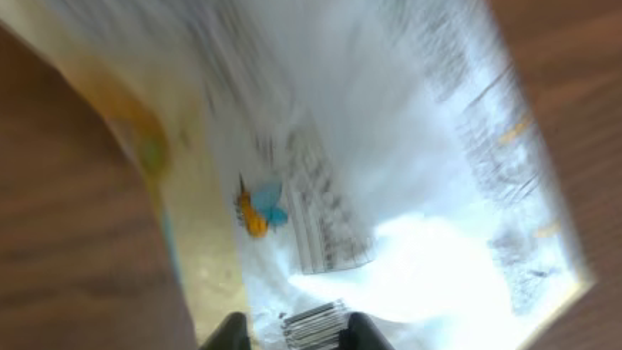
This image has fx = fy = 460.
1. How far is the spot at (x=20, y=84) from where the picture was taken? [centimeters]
14.5
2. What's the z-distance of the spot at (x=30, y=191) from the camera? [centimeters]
15.1
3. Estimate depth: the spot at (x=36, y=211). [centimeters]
15.2
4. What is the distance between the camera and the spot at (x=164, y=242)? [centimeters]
16.0
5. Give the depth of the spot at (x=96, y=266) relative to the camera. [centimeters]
15.8
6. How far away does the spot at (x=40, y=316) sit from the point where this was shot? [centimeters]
15.8
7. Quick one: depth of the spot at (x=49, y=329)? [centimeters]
15.9
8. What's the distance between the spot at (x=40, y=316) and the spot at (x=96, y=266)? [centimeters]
2.7
